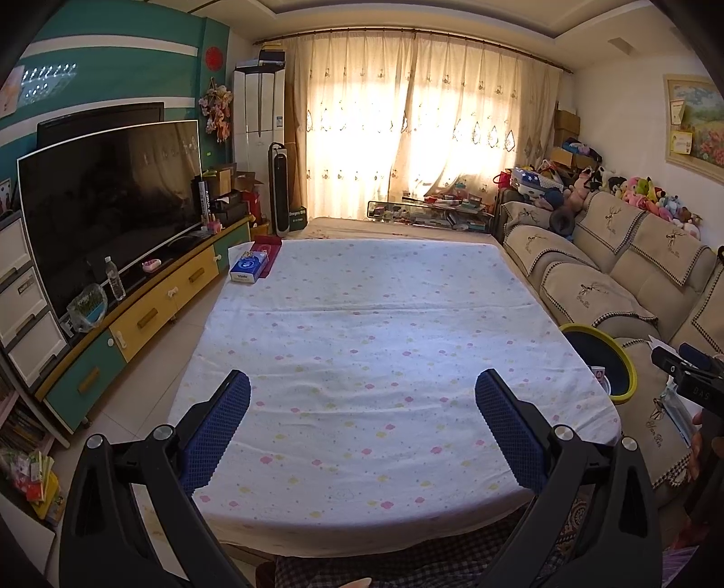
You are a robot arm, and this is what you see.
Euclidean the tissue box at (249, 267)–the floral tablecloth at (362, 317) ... 0.241 m
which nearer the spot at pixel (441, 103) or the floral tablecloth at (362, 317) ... the floral tablecloth at (362, 317)
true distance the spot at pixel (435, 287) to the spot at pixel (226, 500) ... 0.475 m
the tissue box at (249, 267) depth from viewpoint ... 0.499 m
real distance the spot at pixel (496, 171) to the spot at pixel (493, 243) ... 0.929 m
